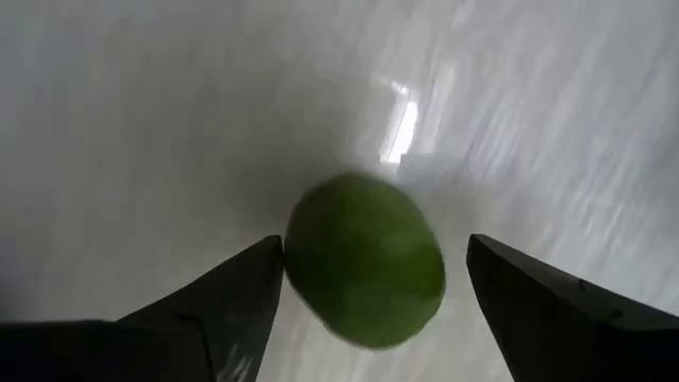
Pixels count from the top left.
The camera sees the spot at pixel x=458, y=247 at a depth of 5 in.
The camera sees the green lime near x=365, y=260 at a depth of 4 in.
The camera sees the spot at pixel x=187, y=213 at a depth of 5 in.
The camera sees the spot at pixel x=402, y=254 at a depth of 4 in.
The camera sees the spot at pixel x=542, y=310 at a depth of 3 in.
